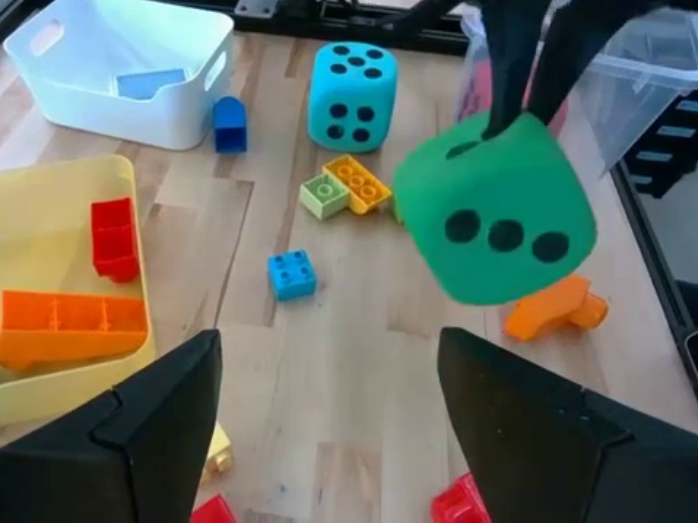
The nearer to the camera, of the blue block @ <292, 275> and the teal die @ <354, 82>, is the blue block.
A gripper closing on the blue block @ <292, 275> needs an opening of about 3 centimetres.
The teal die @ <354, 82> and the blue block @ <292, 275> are 19 centimetres apart.
